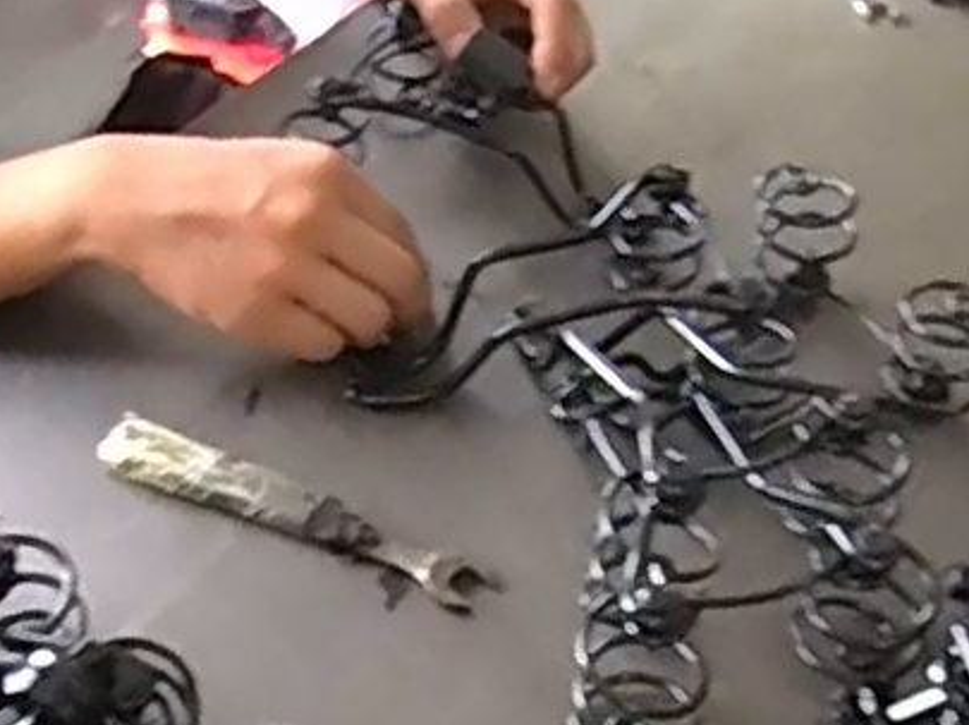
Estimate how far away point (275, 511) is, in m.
0.556
